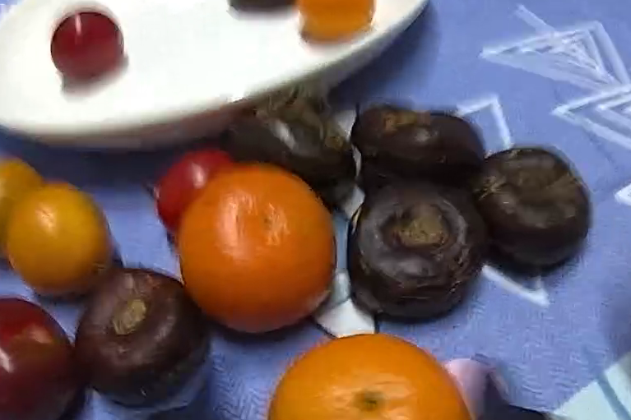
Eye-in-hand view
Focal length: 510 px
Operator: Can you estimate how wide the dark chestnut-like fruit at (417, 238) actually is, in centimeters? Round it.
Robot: ~4 cm.
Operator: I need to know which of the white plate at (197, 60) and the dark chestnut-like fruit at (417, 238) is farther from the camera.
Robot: The white plate.
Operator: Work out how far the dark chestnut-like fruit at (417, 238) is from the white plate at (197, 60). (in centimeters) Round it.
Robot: ~16 cm.
